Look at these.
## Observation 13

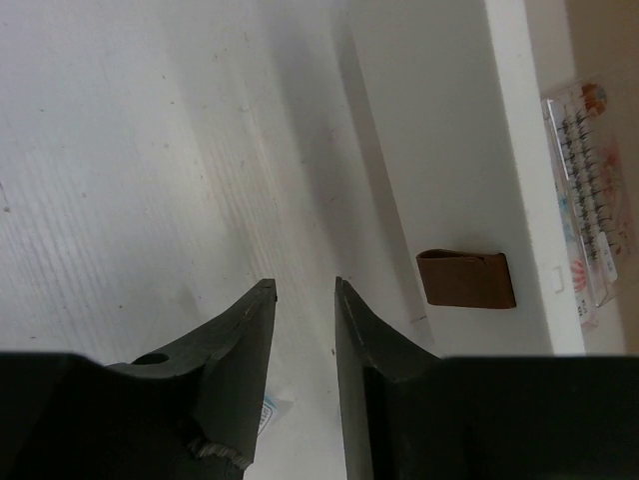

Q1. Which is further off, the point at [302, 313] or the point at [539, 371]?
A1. the point at [302, 313]

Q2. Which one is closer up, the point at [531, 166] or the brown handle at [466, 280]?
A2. the point at [531, 166]

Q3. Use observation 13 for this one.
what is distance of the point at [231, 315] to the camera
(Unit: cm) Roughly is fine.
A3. approximately 11 cm

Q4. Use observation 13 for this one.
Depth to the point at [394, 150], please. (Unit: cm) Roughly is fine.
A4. approximately 16 cm

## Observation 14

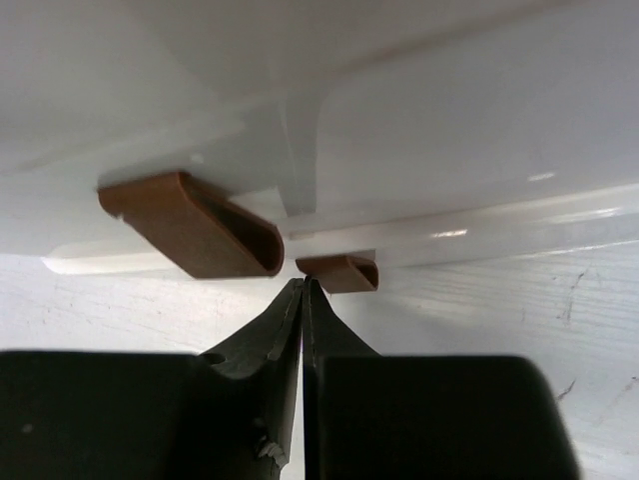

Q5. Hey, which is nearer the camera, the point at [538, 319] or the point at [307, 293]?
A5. the point at [307, 293]

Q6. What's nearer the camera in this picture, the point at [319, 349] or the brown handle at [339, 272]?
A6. the point at [319, 349]

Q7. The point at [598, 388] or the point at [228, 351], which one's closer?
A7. the point at [228, 351]

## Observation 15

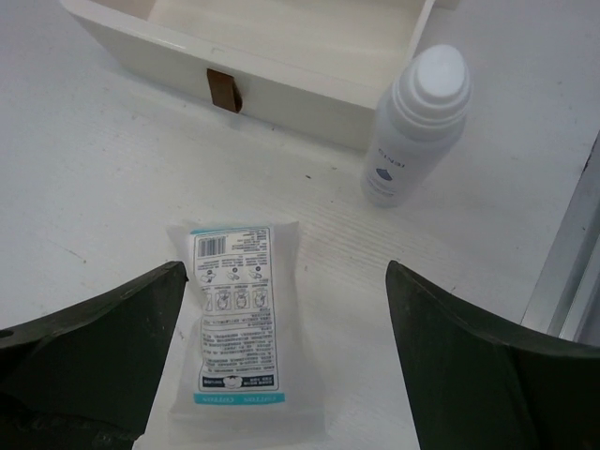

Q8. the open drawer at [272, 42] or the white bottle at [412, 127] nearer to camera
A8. the white bottle

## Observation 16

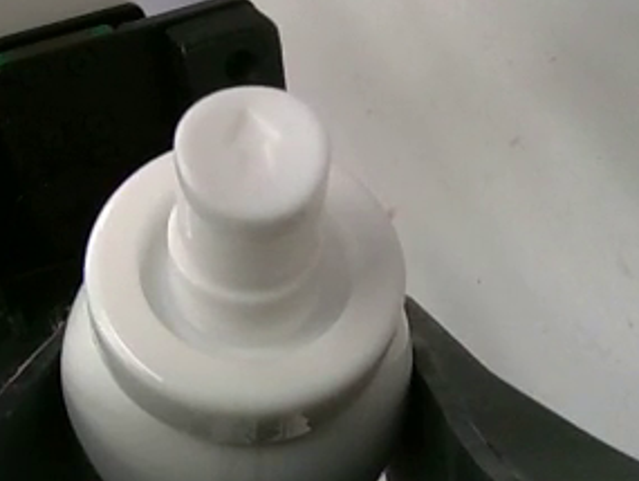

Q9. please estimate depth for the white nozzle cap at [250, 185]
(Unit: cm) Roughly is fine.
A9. approximately 9 cm

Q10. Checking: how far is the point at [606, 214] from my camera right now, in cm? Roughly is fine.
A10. approximately 40 cm

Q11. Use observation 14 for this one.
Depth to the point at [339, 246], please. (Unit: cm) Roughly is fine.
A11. approximately 15 cm

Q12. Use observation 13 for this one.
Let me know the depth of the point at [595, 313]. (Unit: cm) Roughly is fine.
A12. approximately 20 cm

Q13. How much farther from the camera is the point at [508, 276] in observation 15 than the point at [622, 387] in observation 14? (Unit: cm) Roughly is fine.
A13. 13 cm

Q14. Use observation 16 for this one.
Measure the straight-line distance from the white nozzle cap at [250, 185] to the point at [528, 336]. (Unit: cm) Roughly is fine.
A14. approximately 35 cm

